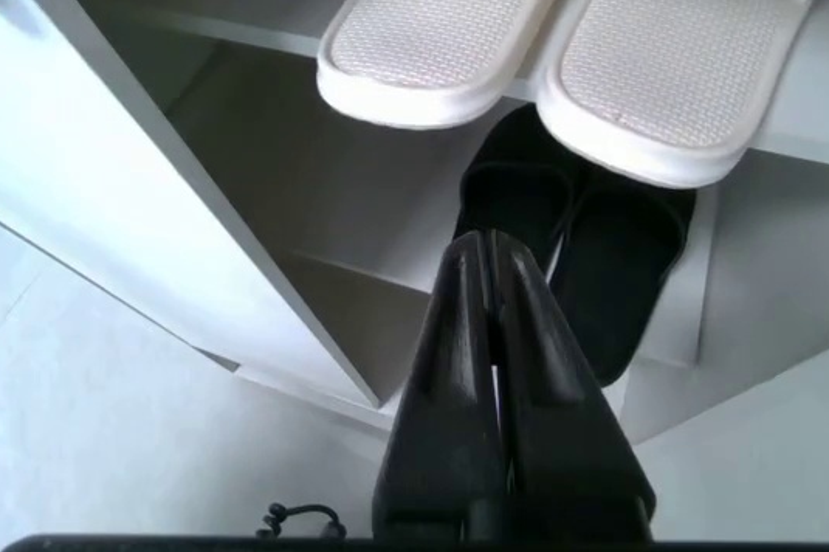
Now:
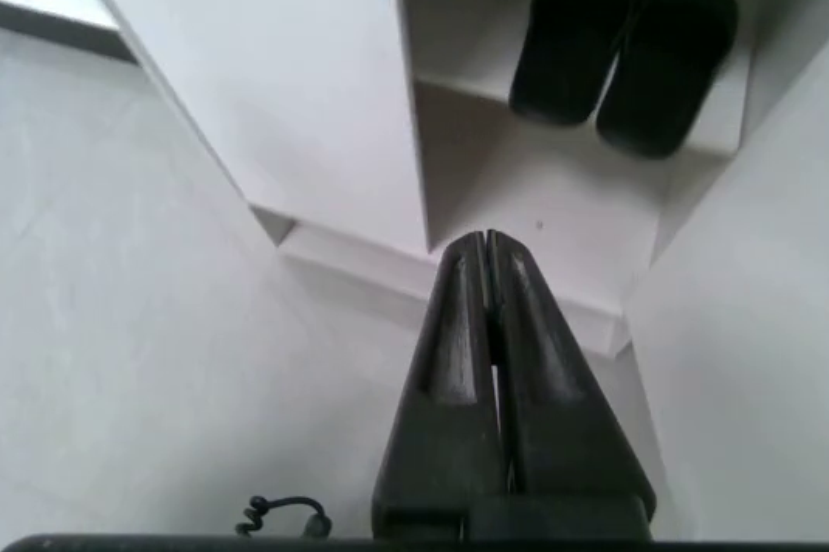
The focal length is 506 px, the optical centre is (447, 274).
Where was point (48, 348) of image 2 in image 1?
out of view
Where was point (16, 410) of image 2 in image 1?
out of view
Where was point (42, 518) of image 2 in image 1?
out of view
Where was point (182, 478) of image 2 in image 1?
out of view
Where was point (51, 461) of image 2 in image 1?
out of view
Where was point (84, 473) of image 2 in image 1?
out of view
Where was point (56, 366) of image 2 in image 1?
out of view
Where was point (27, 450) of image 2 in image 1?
out of view
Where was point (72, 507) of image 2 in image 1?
out of view
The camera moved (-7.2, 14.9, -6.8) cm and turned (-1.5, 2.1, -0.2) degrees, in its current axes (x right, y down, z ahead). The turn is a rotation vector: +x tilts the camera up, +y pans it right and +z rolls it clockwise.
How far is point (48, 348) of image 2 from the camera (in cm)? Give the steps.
In image 1: out of view, so can't triangulate
Estimated depth ~ 80.7 cm
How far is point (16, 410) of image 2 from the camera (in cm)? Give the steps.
In image 1: out of view, so can't triangulate
Estimated depth ~ 77.5 cm
